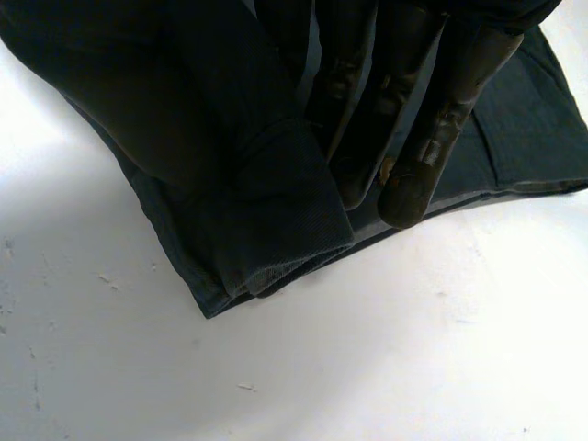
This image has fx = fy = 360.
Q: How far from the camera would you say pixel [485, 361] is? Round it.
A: 19 cm
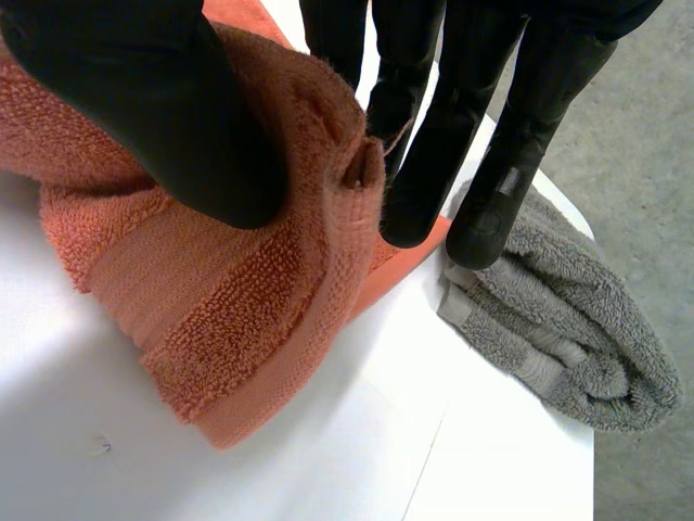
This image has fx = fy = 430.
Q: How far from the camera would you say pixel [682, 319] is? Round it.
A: 66 cm
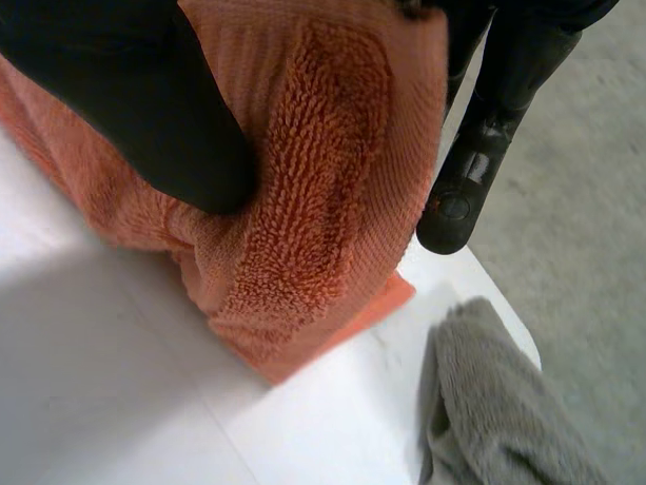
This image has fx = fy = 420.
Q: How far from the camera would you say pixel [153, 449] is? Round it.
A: 16 cm
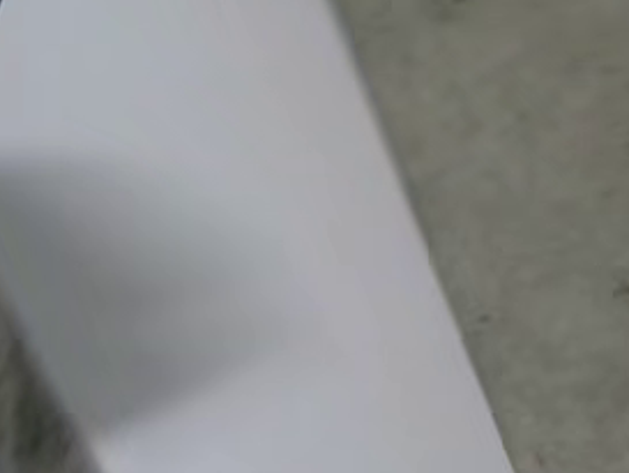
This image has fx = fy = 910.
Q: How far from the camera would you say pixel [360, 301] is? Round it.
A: 44 cm
